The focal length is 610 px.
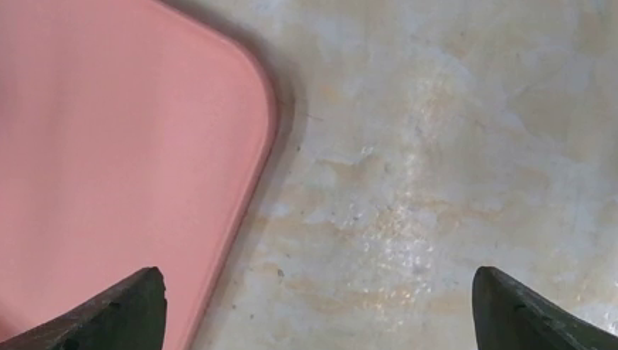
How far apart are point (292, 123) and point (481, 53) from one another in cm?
8.4

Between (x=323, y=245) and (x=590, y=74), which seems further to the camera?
(x=323, y=245)

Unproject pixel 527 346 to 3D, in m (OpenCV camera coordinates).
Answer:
(0.040, 0.031, 0.108)

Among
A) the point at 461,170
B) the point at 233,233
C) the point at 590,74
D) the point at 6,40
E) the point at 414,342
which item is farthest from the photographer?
the point at 6,40

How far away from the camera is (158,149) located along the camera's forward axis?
0.967 feet

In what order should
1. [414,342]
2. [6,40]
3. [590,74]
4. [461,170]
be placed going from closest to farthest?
[590,74], [461,170], [414,342], [6,40]

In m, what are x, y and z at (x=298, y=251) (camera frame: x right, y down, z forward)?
(-0.004, 0.034, 0.273)

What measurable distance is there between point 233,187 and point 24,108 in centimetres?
13.1

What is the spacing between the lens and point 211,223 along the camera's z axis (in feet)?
0.946

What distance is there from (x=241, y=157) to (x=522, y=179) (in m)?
0.121

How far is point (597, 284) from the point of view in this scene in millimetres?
221

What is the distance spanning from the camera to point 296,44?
0.257 meters

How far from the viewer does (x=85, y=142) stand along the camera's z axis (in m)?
0.313

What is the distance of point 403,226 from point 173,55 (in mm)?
129

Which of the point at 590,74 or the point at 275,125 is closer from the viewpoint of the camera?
the point at 590,74

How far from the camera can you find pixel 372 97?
24.7cm

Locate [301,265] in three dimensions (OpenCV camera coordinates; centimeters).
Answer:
(-0.3, 4.1, 27.4)

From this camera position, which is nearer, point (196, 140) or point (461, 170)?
point (461, 170)

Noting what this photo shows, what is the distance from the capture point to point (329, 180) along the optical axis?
0.261 meters

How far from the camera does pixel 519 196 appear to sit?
0.748ft

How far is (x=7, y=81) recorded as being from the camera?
33.0cm

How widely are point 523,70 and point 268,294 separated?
0.148 meters

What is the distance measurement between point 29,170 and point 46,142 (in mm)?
21
